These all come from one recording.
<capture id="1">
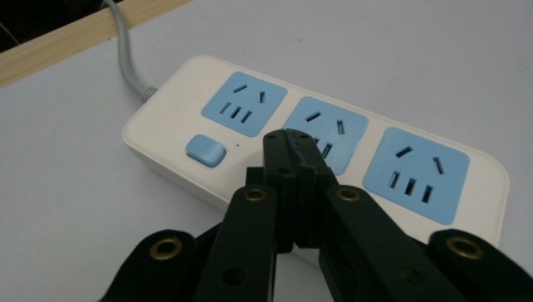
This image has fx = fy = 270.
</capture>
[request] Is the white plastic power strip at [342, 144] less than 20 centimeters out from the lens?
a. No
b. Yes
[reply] b
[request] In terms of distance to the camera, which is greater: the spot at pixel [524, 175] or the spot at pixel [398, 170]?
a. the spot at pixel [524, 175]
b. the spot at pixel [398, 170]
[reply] a
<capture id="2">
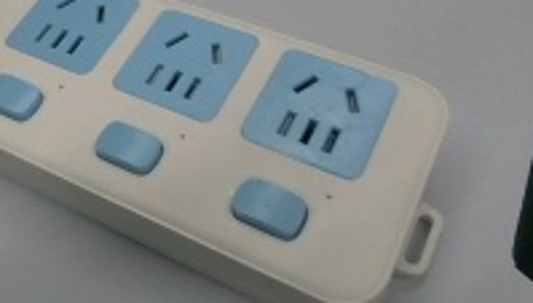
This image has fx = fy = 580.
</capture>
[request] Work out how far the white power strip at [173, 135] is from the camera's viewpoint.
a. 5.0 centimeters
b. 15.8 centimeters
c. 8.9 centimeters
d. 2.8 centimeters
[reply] b
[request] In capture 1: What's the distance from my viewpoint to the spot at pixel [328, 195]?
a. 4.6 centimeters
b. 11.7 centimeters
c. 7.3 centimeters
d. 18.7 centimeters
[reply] c
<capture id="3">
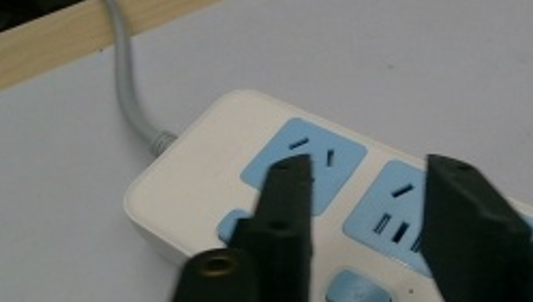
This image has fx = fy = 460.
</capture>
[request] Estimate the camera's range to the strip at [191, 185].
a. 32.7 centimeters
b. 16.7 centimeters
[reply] b
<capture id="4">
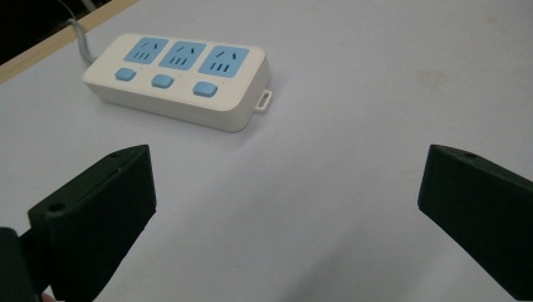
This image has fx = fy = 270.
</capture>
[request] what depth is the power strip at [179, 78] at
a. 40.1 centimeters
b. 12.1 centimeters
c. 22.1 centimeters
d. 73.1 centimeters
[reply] c
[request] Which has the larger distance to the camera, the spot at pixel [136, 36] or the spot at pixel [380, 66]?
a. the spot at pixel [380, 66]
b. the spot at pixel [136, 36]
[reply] b
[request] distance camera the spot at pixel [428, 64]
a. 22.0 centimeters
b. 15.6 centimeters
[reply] a
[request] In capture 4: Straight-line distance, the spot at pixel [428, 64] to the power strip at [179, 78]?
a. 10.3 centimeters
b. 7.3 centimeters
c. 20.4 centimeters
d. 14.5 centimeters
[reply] c
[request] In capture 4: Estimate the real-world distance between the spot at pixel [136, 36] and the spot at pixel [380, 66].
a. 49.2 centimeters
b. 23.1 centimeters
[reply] b
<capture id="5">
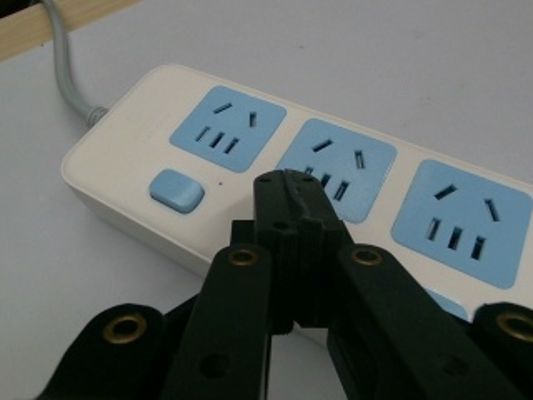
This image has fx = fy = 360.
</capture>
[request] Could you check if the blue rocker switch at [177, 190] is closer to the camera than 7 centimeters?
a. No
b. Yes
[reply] a
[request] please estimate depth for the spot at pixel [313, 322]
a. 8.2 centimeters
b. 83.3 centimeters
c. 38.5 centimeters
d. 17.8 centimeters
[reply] a
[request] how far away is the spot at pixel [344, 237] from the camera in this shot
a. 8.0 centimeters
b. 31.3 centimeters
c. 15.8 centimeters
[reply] a
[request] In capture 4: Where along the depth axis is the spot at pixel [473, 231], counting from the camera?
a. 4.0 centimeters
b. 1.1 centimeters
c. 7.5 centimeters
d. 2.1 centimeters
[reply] c
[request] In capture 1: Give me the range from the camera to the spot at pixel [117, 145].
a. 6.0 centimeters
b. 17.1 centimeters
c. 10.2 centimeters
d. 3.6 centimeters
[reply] b
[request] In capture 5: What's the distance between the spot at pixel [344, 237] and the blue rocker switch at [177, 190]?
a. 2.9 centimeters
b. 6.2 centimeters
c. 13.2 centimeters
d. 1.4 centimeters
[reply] b
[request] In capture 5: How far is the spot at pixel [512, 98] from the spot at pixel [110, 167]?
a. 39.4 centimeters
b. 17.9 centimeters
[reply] b
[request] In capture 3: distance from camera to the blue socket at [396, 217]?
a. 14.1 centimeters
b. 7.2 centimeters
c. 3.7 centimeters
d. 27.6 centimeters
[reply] a
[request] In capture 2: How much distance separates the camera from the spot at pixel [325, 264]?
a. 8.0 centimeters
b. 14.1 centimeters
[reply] b
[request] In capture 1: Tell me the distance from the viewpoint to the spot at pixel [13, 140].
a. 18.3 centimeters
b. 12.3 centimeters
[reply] a
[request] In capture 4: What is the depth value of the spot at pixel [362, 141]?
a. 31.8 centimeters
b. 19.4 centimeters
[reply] b
